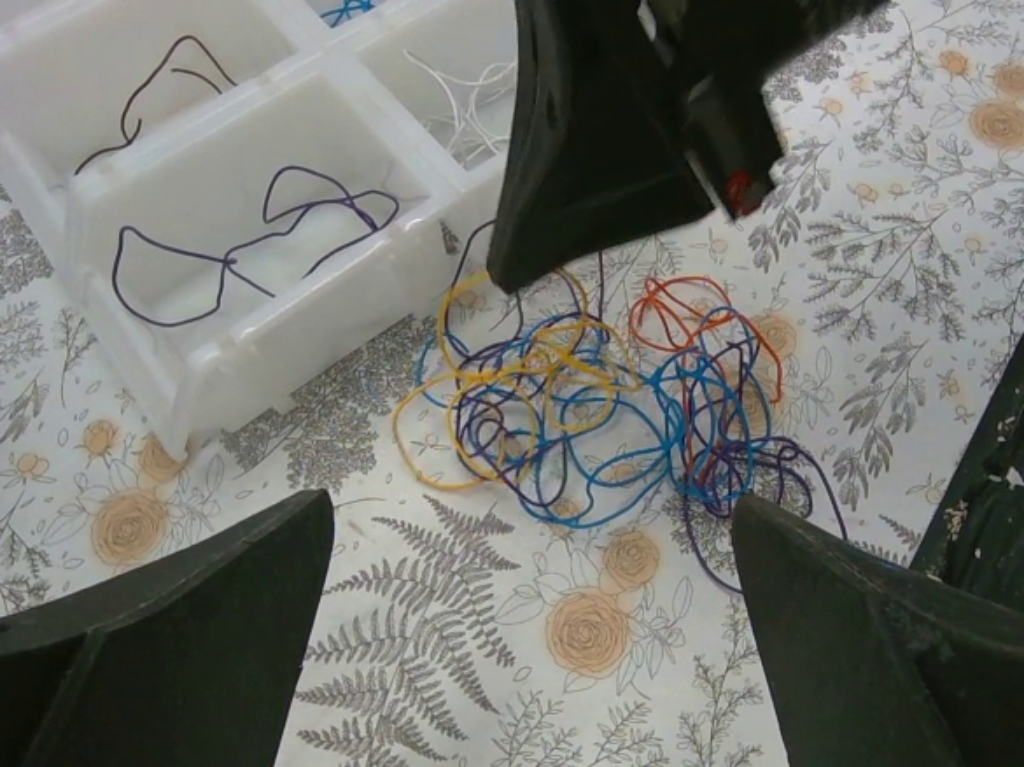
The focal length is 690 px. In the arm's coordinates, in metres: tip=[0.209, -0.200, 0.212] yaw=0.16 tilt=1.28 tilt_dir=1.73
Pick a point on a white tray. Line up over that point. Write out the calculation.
White tray: at (329, 100)
Where the gripper would land: (541, 622)
Offset right in the picture ≈ -0.112 m
Offset up in the picture ≈ 0.254 m
Picture right, in the arm's axes = (cos(yaw), sin(yaw)) = (cos(0.16), sin(0.16)) = (0.987, 0.159)
Picture up, in the arm's axes = (-sin(yaw), cos(yaw)) = (-0.159, 0.987)
Move = offset right × picture right + offset up × picture up = -0.112 × (0.987, 0.159) + 0.254 × (-0.159, 0.987) = (-0.151, 0.233) m
Goal = tip + move = (0.209, -0.200) + (-0.151, 0.233) = (0.058, 0.033) m
Length of the move = √((-0.151)² + 0.233²) = 0.278 m
Already lined up (within 0.02 m)? 0.278 ≥ 0.02, so no
